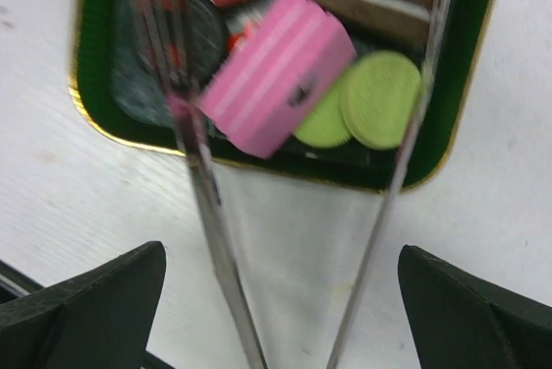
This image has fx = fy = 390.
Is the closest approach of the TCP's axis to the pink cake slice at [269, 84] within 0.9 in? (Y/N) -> N
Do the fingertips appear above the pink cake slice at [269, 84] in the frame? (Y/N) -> N
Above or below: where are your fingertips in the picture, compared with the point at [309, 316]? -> above
